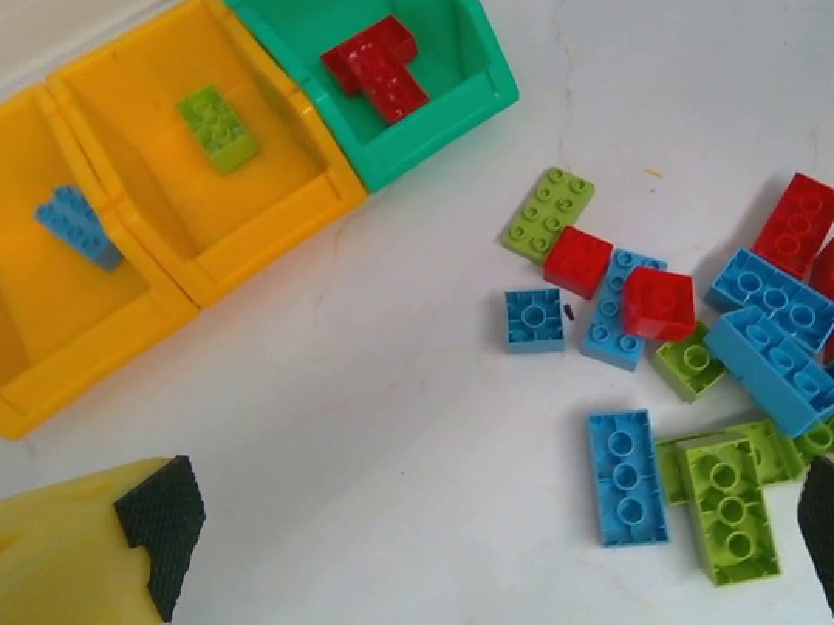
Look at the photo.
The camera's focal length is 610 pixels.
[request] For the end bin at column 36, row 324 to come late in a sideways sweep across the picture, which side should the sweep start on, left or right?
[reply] Right.
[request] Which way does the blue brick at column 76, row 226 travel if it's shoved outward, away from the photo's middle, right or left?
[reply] Left.
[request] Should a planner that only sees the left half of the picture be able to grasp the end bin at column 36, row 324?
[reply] Yes.
